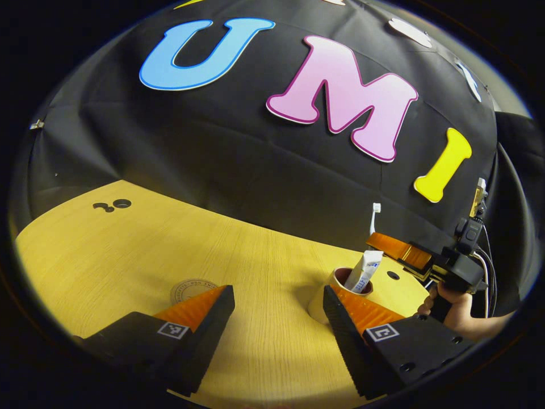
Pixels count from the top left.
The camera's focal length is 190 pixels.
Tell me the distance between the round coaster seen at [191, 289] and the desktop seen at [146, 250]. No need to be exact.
Approx. 12 centimeters
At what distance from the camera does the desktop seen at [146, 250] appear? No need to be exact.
Approx. 27 centimeters
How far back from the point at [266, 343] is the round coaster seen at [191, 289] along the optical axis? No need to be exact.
Approx. 6 centimeters
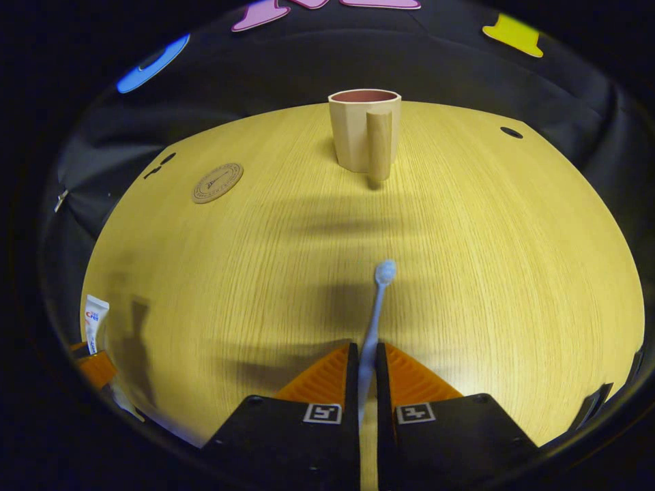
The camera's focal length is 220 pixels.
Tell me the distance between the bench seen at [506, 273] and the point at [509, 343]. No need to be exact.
Approx. 8 centimeters
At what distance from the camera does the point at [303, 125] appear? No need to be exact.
Approx. 38 centimeters
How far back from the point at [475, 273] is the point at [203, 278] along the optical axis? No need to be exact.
Approx. 5 centimeters
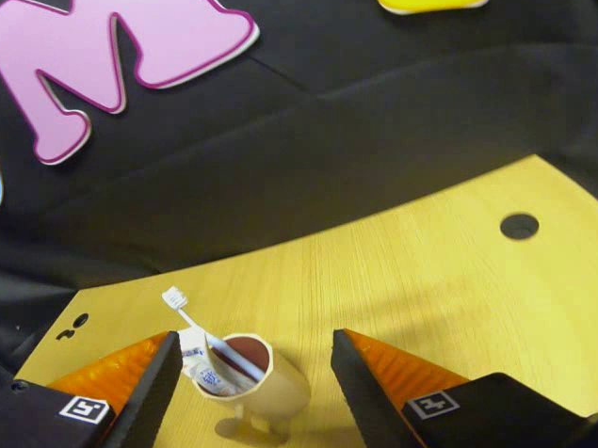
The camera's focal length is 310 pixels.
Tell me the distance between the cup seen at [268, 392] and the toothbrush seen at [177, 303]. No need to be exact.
Approx. 11 centimeters
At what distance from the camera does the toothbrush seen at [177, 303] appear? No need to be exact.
Approx. 23 centimeters
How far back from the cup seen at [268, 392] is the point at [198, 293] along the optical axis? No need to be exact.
Approx. 28 centimeters
